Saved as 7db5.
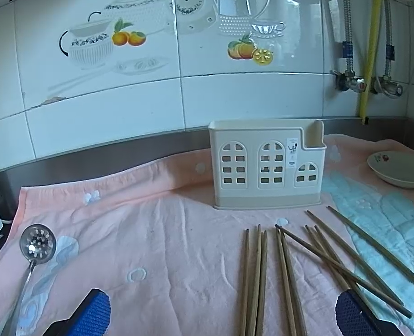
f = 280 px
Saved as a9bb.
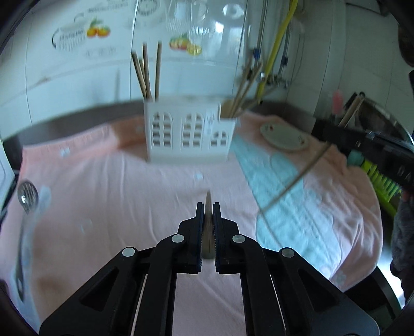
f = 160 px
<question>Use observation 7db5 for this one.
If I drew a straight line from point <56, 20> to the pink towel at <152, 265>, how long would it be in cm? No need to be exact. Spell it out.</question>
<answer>Forty-nine centimetres.</answer>
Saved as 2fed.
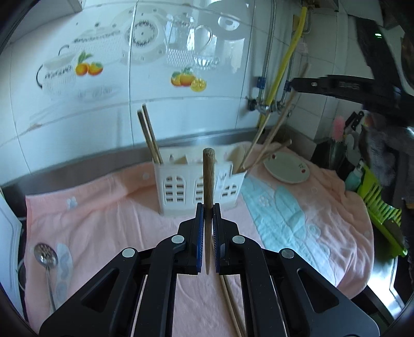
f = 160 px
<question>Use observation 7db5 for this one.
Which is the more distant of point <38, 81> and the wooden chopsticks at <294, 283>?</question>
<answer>Point <38, 81>.</answer>
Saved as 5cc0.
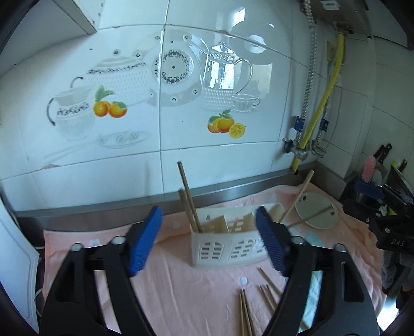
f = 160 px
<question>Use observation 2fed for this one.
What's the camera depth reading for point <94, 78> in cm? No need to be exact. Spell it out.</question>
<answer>Twenty-three centimetres.</answer>
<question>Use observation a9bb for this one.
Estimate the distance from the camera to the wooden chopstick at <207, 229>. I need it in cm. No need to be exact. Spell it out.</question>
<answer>Twelve centimetres.</answer>
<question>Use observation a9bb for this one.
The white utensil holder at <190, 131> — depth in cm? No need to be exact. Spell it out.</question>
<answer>Thirty-one centimetres.</answer>
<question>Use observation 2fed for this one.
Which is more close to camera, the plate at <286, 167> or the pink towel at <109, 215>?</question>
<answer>The pink towel.</answer>
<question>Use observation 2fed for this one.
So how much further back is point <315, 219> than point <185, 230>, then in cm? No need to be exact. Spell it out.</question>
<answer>Twenty-eight centimetres.</answer>
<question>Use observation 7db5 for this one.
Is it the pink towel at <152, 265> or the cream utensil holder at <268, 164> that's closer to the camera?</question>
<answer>The pink towel.</answer>
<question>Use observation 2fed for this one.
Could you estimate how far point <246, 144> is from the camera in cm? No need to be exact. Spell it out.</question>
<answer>Fifty-five centimetres.</answer>
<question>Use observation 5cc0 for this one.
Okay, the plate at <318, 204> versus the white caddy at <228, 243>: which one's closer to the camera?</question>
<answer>The white caddy.</answer>
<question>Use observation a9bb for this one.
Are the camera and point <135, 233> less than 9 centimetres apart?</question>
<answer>No.</answer>
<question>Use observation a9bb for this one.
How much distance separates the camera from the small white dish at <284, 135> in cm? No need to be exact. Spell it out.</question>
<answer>Fifty-five centimetres.</answer>
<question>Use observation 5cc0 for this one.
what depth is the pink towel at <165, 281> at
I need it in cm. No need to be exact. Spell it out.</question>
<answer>Twenty-seven centimetres.</answer>
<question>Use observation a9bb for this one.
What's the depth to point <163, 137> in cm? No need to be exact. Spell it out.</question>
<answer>Thirty-one centimetres.</answer>
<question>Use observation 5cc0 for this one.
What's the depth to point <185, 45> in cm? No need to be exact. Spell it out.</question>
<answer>Twenty-two centimetres.</answer>
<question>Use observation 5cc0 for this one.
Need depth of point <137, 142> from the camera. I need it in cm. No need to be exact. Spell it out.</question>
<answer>Twenty-eight centimetres.</answer>
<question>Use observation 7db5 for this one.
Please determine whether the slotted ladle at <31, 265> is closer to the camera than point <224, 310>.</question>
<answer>No.</answer>
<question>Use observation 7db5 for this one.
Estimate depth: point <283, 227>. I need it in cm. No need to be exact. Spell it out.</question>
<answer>Forty-one centimetres.</answer>
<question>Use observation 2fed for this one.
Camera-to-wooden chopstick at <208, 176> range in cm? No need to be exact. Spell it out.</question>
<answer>Eleven centimetres.</answer>
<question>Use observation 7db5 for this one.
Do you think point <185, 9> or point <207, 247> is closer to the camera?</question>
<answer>Point <207, 247>.</answer>
